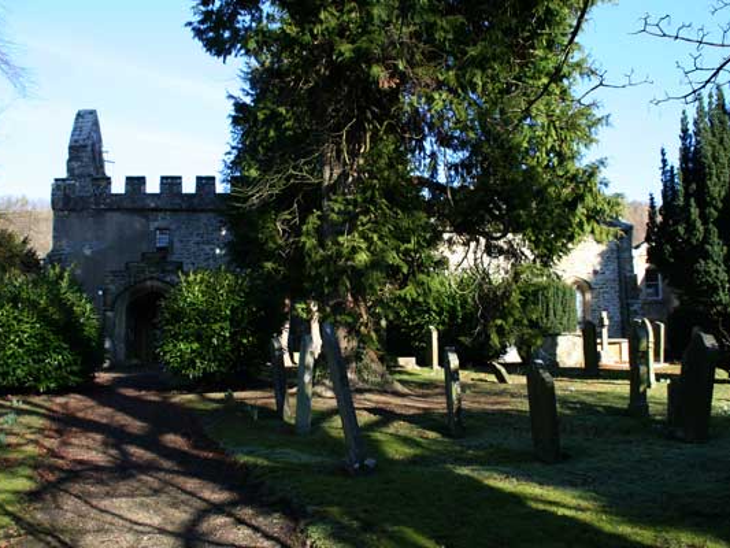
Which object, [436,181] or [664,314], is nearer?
[436,181]

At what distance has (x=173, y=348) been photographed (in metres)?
15.8

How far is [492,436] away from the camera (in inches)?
396

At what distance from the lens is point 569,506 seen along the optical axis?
20.2 feet

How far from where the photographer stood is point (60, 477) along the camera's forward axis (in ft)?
26.8

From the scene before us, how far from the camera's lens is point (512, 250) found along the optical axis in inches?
592

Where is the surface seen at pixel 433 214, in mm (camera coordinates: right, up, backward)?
(1325, 1153, -14722)

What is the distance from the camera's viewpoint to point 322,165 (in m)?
15.1

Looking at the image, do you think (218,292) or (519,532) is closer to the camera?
(519,532)

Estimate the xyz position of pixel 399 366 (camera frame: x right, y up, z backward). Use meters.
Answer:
(1.01, -2.73, -22.51)

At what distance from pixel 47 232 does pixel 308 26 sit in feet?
188

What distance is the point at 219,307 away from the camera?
52.1ft

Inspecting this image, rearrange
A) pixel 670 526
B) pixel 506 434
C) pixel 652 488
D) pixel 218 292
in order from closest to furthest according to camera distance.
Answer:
pixel 670 526
pixel 652 488
pixel 506 434
pixel 218 292

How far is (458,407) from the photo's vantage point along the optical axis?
1017cm

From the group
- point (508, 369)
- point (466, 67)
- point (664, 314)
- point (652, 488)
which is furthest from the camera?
point (664, 314)

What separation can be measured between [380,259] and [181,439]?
4571mm

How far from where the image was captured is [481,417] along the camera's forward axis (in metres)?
11.6

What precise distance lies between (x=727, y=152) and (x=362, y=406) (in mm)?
10881

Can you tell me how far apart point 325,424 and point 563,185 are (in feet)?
21.7

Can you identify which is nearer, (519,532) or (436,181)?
(519,532)

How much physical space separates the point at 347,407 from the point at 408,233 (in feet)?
20.1

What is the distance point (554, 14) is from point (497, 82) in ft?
5.36

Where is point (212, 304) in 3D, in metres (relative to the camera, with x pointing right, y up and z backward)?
(-3.17, -0.64, -15.93)
